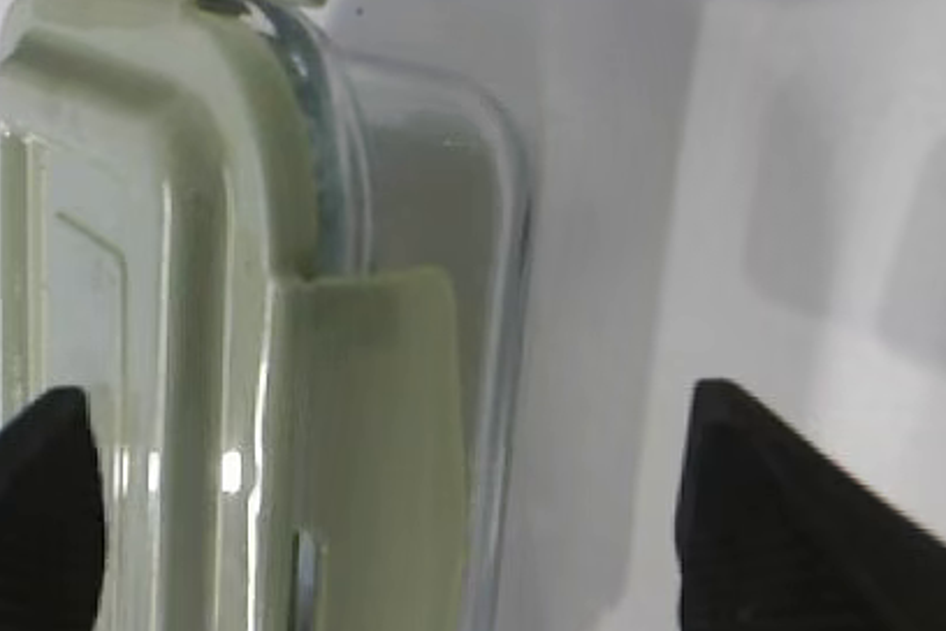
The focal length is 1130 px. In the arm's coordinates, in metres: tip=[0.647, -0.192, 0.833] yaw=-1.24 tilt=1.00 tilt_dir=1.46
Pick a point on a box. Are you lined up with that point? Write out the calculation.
Box: at (235, 425)
Going straight down, the gripper lands at: (691, 396)
Error right in the image: about -0.028 m
Error up in the image: about -0.002 m
Image right, in the arm's axes = (cos(yaw), sin(yaw)) = (cos(-1.24), sin(-1.24)) = (0.325, -0.946)
Image up, in the arm's axes = (-sin(yaw), cos(yaw)) = (0.946, 0.325)
Move = error right * image right + error up * image up = -0.028 * (0.325, -0.946) + (-0.002) * (0.946, 0.325) = (-0.011, 0.026) m
New position = tip + move = (0.647, -0.192) + (-0.011, 0.026) = (0.636, -0.166) m
Length of the move = sqrt((-0.011)^2 + 0.026^2) = 0.028 m
Lined up (within 0.02 m)? 0.028 >= 0.02, so no
